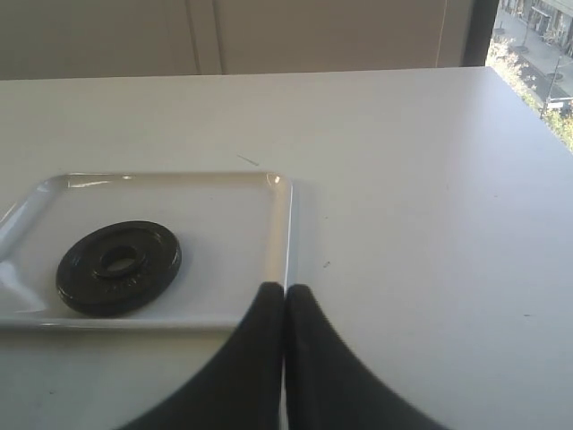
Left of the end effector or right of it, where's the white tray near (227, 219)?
left
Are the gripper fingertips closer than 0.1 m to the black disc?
No.
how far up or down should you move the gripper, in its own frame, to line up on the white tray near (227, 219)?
Down by 0.095 m.
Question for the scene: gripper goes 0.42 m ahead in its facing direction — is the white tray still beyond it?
No.
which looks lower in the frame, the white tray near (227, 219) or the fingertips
The fingertips.
